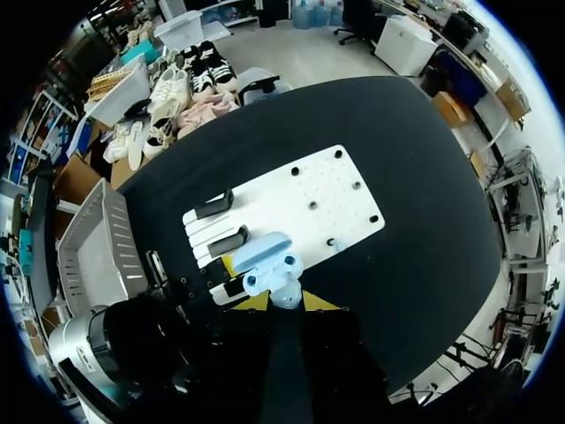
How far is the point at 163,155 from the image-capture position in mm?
310

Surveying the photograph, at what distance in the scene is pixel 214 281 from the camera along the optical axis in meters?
0.139

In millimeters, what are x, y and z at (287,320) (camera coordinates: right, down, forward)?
(1, 152, 260)

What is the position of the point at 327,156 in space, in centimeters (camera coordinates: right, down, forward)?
(6.7, -10.8, 29.1)

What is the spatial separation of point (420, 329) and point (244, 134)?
511mm

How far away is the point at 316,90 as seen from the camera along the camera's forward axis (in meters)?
0.328

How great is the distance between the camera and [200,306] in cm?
26.2

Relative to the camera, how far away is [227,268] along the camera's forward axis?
0.141 m

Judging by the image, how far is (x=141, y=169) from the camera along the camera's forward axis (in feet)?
1.006

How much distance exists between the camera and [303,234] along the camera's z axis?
0.891 ft

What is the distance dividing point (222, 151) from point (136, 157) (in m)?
0.587

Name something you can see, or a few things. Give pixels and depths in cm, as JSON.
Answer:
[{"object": "case", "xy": [265, 256], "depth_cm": 13.6}]

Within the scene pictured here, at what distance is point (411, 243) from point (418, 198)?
0.288 feet

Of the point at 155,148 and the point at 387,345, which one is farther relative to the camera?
the point at 155,148

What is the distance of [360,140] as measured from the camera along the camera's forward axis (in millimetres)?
306

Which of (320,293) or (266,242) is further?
(320,293)

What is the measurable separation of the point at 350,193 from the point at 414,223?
5.46 inches

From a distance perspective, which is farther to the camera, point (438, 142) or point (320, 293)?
point (438, 142)
